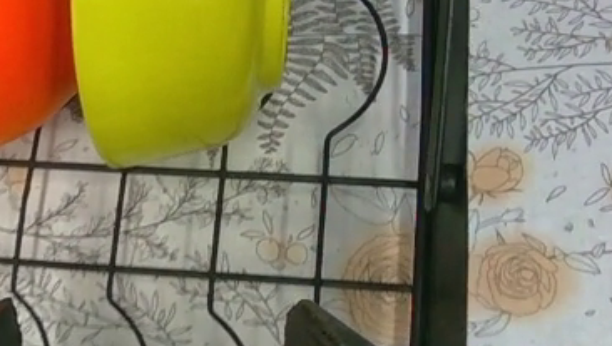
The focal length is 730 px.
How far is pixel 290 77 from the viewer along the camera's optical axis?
29.5cm

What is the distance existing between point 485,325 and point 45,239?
16.5cm

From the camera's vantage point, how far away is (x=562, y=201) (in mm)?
284

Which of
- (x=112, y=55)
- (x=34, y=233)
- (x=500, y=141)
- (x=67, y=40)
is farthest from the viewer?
(x=500, y=141)

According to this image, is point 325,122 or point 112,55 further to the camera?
point 325,122

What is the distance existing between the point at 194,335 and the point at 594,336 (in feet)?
0.452

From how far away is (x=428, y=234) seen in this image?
0.768 feet

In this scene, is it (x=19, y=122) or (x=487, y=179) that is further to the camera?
(x=487, y=179)

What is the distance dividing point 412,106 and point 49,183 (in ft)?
0.474

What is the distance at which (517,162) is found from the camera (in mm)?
288

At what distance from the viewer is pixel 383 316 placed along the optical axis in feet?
0.875

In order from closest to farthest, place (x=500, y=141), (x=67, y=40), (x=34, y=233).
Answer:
1. (x=67, y=40)
2. (x=34, y=233)
3. (x=500, y=141)

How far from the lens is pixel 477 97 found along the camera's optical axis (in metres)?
0.296

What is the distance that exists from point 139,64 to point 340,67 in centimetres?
12.2

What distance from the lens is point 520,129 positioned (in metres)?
0.292

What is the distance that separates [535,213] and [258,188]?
0.100 meters

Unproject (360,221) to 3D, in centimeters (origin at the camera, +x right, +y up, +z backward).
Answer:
(1.9, -1.8, -27.8)

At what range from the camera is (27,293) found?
263 mm

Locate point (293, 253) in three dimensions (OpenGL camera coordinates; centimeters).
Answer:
(-0.6, -3.0, -27.3)

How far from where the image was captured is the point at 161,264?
269 mm

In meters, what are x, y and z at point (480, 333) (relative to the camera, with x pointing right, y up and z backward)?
(0.059, -0.057, -0.267)

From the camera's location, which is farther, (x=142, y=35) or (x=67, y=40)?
(x=67, y=40)

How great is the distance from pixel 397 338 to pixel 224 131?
10.1cm
